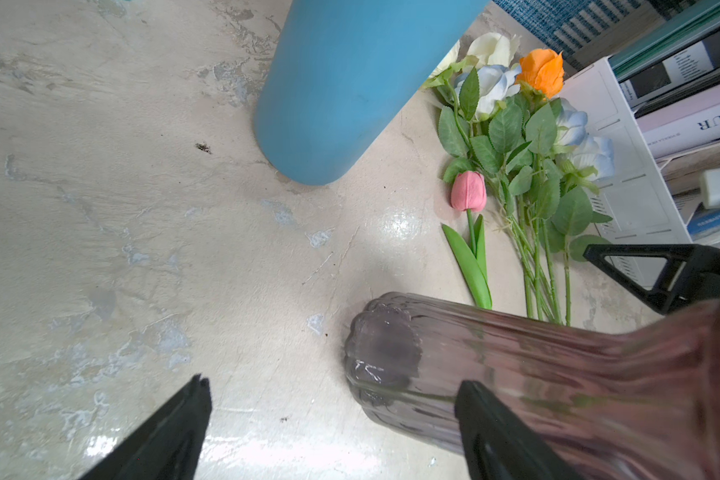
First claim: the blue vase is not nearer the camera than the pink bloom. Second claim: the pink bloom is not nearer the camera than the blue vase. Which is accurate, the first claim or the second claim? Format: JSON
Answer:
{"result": "the second claim"}
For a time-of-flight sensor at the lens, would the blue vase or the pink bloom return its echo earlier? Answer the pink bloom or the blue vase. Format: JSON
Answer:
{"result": "the blue vase"}
